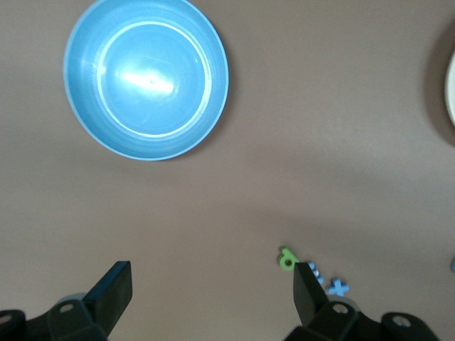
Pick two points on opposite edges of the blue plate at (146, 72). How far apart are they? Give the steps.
True span: about 19.6 cm
Opposite edges: (65, 80), (227, 80)
Apparent span = 227 - 65 = 162 px
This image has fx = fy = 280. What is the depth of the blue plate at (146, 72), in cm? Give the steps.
Distance = focal length * true span / apparent span = 280 * 19.6 / 162 = 33.9 cm
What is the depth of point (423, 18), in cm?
33.4
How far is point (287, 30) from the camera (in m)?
0.34
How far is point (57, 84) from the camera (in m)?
0.36
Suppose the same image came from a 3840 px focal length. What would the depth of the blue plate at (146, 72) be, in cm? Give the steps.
Distance = focal length * true span / apparent span = 3840 * 19.6 / 162 = 464.6 cm
